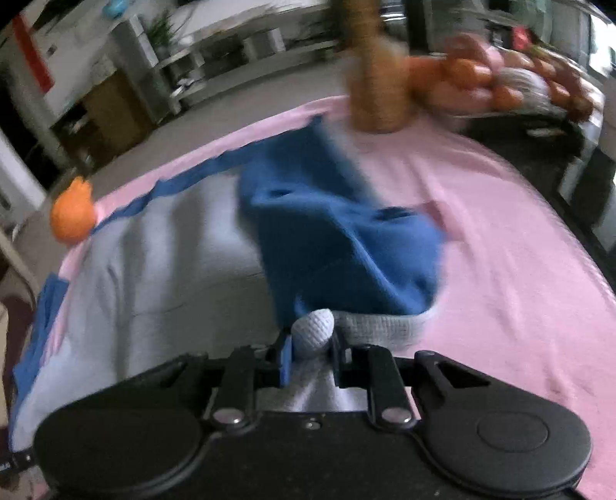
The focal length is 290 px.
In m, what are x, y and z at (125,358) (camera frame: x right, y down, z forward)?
(-0.180, 0.090, 0.221)

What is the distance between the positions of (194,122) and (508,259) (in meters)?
1.997

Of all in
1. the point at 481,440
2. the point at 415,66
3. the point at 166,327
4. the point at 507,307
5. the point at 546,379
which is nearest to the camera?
the point at 481,440

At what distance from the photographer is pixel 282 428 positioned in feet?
0.171

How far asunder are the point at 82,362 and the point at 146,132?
216.8 centimetres

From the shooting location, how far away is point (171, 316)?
23.8cm

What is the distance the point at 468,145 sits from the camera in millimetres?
284

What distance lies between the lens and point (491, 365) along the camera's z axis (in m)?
0.160

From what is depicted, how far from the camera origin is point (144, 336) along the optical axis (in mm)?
230

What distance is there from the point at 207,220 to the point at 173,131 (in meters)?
1.854

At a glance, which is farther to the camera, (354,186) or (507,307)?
(354,186)

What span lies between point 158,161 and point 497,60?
1.704 meters

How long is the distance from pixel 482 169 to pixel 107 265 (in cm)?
46.9

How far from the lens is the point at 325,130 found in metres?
0.334

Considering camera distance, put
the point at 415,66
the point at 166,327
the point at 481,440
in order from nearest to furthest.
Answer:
the point at 481,440 < the point at 166,327 < the point at 415,66

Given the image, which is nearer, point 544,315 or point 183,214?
point 544,315

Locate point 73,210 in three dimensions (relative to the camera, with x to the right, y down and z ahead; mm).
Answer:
(-406, -92, 351)

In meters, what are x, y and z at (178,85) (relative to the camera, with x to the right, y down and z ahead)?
(-1.026, -1.359, 1.691)

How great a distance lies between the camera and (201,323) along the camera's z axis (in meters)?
0.226

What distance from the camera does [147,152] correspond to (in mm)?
1600

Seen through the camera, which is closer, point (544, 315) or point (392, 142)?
point (544, 315)

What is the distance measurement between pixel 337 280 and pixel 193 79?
2.301 metres

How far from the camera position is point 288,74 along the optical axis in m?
1.778
